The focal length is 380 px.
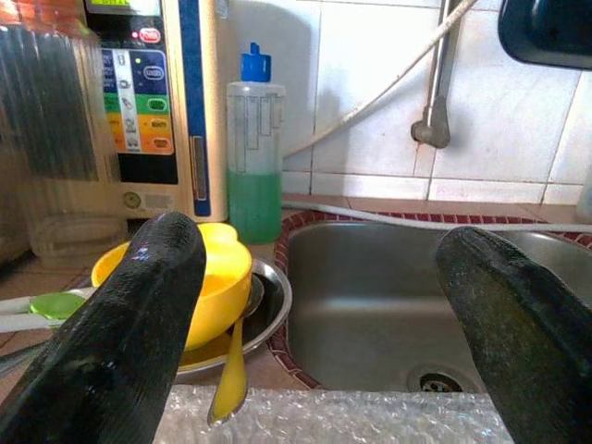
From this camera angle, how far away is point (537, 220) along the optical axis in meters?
0.55

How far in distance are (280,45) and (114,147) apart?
0.27 metres

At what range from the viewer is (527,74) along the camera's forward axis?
545mm

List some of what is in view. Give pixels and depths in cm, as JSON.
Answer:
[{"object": "shallow steel dish", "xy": [254, 310], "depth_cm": 28.1}]

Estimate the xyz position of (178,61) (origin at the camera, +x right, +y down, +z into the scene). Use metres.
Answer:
(-0.117, -0.154, 0.356)

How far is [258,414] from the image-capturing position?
201 mm

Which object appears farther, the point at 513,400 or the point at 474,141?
the point at 474,141

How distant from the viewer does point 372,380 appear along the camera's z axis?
45.9 centimetres

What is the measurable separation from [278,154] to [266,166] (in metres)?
0.02

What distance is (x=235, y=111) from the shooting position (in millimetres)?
375

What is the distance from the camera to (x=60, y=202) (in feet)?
1.14

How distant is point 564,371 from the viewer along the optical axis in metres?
0.06

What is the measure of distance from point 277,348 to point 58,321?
143 mm

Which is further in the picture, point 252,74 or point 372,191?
point 372,191

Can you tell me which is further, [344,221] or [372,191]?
[372,191]

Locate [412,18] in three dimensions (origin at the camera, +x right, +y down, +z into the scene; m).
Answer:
(0.153, -0.280, 0.511)

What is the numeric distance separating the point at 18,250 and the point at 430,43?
1.651 feet

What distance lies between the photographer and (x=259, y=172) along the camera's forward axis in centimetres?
39.5
